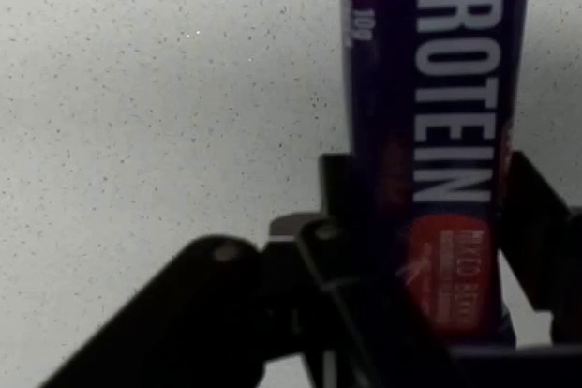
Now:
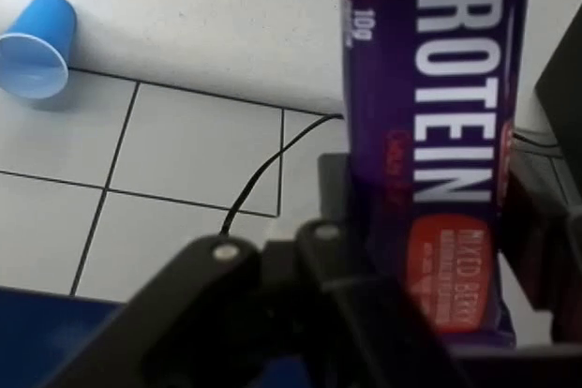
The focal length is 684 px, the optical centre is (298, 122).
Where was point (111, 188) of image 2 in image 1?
out of view
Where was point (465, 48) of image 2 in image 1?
moved
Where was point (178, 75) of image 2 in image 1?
out of view
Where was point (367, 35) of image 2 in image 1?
moved
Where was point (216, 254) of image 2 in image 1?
on the gripper
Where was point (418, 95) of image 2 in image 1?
moved
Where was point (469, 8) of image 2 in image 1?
moved
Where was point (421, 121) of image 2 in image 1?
moved
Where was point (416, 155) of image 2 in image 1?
moved
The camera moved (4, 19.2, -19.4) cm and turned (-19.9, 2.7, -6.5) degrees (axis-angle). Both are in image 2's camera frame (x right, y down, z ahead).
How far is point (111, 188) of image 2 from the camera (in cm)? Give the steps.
In image 1: out of view, so can't triangulate
Depth by eye ≈ 78.0 cm
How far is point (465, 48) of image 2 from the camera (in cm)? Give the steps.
In image 1: it moved, so can't triangulate
Depth by eye ≈ 12.9 cm
